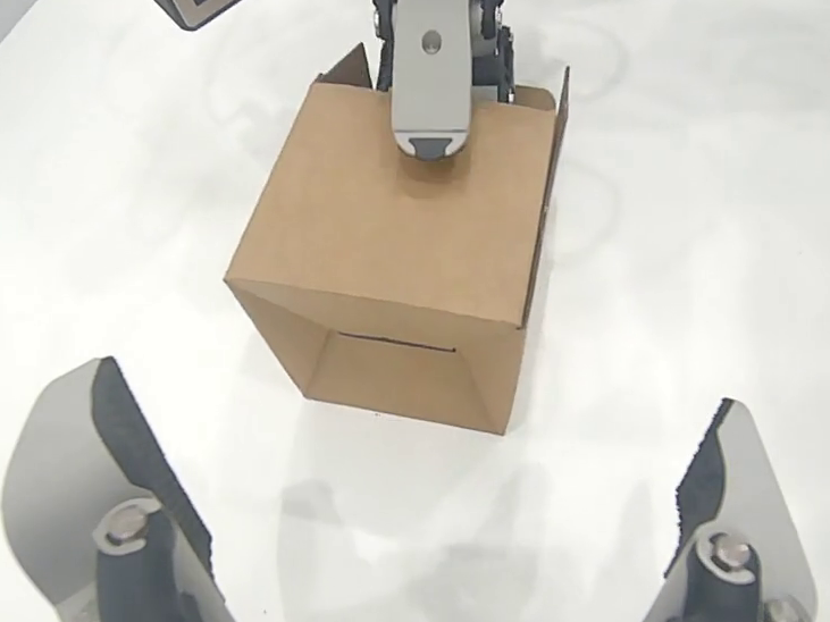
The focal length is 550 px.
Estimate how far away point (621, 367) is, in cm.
21.8
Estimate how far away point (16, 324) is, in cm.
23.8
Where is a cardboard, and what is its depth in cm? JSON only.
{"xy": [386, 274], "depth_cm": 14.5}
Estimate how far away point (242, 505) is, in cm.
19.8
